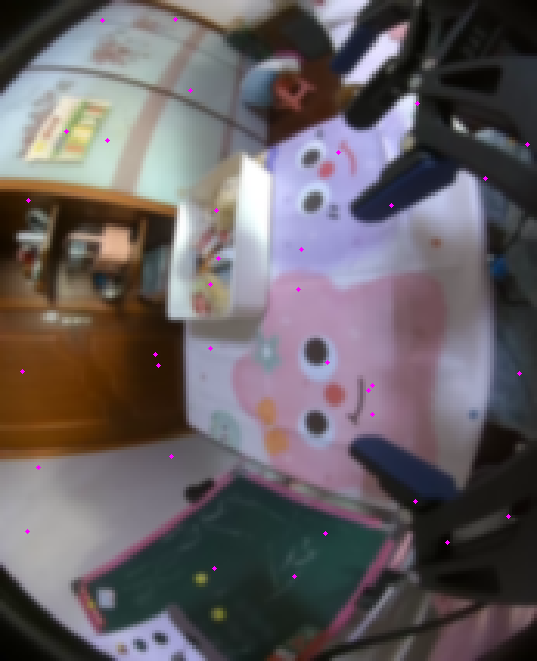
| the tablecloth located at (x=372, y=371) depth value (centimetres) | 32.4 |
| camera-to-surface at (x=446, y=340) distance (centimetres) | 25.8 |
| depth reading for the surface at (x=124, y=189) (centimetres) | 77.6 |
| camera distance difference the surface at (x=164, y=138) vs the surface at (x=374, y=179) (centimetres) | 56.0 |
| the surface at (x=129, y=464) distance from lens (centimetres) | 112.0 |
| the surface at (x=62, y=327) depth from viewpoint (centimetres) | 105.5 |
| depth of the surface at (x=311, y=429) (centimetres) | 38.7 |
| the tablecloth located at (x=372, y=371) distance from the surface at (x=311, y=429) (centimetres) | 14.3 |
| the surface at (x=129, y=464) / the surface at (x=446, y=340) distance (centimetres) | 155.3 |
